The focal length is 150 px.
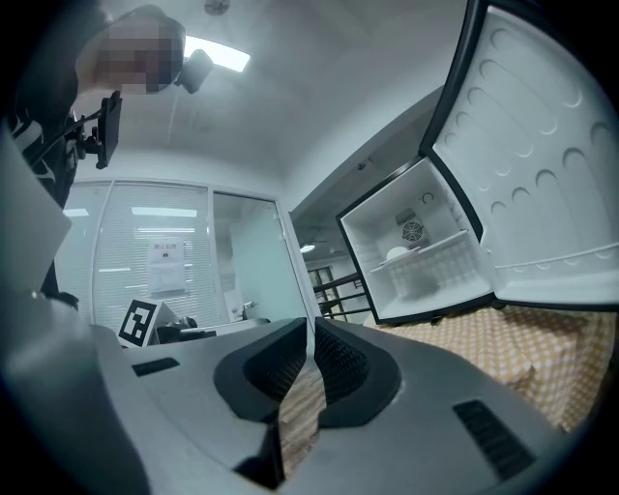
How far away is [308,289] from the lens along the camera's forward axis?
1.822m

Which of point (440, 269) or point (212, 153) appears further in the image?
point (212, 153)

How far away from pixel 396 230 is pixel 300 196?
5.452ft

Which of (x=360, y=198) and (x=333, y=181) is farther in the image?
(x=333, y=181)

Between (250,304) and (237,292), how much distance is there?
18.6cm

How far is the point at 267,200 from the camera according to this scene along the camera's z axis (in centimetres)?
196.6

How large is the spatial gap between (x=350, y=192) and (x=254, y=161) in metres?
2.236

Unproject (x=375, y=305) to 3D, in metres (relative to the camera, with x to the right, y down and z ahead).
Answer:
(0.243, 0.215, 0.495)

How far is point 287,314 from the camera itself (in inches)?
63.16

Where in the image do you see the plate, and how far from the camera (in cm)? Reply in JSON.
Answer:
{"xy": [397, 252], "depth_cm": 46.0}

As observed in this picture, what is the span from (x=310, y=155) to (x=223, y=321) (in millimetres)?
2217

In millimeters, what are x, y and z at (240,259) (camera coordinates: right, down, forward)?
(-760, 135, 1503)

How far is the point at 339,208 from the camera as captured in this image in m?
3.734

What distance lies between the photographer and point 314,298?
1.817m

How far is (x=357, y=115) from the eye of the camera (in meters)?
1.297

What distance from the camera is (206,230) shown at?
4.196 ft

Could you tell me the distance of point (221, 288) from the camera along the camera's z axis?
3.945 feet

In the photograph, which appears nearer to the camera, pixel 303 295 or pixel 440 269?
pixel 440 269
